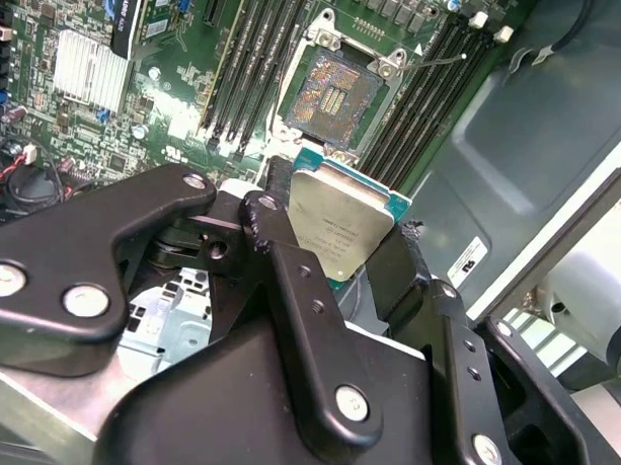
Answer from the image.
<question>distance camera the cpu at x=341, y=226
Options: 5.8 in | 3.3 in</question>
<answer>5.8 in</answer>
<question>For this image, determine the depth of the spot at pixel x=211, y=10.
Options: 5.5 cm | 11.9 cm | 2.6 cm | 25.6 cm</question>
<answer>25.6 cm</answer>
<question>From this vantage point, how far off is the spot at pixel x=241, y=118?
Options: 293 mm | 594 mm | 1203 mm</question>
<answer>293 mm</answer>
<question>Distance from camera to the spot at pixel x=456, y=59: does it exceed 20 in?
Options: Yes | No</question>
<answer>No</answer>
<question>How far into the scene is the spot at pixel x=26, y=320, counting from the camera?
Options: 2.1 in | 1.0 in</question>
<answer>2.1 in</answer>
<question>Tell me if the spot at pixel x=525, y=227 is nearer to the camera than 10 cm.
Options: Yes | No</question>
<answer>No</answer>
